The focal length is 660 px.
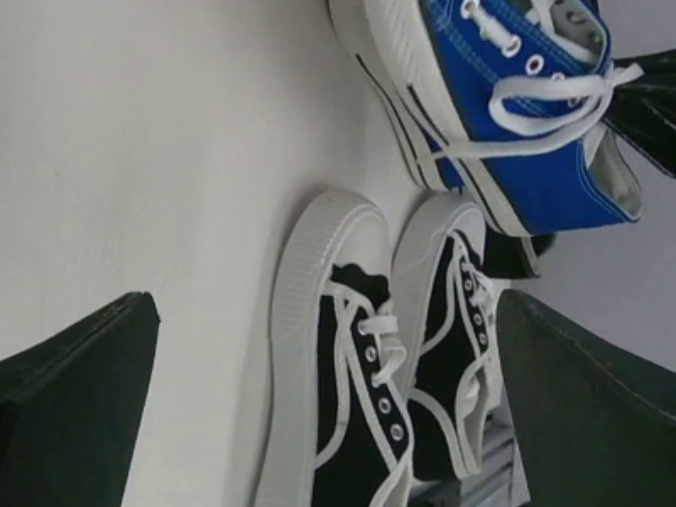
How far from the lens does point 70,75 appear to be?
0.264m

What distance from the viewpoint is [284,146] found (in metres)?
0.395

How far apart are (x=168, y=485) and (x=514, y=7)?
0.284 m

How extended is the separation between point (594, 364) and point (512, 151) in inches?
9.26

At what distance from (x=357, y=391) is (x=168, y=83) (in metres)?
0.192

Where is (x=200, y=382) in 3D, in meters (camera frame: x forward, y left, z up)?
(0.349, 0.073, -0.068)

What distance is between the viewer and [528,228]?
383 mm

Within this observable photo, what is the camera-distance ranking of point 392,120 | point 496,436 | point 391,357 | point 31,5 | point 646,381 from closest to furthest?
point 646,381, point 31,5, point 391,357, point 392,120, point 496,436

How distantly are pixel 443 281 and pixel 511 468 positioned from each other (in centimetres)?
46.3

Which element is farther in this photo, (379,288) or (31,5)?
(379,288)

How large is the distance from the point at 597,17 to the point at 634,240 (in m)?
0.552

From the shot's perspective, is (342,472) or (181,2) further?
(342,472)

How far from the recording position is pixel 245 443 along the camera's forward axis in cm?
38.7

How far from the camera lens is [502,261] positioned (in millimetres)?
625

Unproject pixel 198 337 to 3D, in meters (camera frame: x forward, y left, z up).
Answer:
(0.344, 0.073, -0.043)

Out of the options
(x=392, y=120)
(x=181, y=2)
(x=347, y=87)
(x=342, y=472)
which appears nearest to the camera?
(x=181, y=2)

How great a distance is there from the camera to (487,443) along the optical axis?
787mm

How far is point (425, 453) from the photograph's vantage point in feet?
1.550

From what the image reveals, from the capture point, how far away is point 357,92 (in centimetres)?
46.1

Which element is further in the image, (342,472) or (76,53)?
(342,472)

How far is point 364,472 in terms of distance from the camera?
1.197ft

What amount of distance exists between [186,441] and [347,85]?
0.252 metres

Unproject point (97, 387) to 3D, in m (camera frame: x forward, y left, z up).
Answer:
(0.112, 0.041, -0.023)
